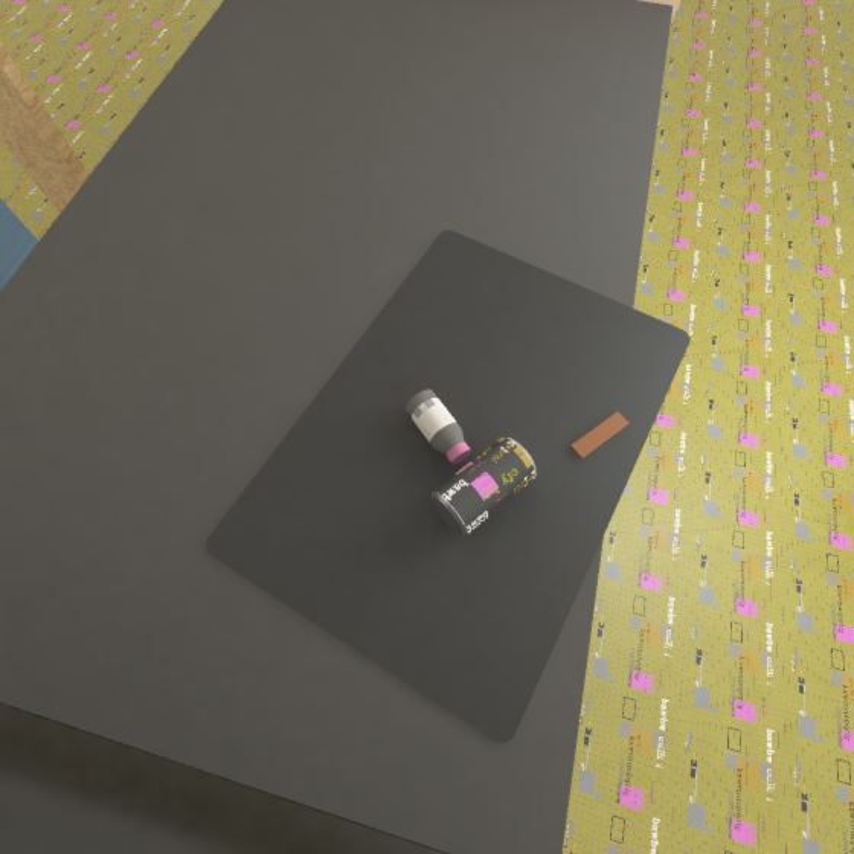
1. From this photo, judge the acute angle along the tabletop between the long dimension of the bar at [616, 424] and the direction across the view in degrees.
36 degrees
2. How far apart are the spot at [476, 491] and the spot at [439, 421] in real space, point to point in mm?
112 mm
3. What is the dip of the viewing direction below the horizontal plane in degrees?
65 degrees
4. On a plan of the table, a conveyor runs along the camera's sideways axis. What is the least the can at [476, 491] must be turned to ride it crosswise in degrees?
51 degrees
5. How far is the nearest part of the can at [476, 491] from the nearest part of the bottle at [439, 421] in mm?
15 mm
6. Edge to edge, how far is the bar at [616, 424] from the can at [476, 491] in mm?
76 mm
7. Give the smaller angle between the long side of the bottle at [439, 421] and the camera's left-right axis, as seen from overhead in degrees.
56 degrees
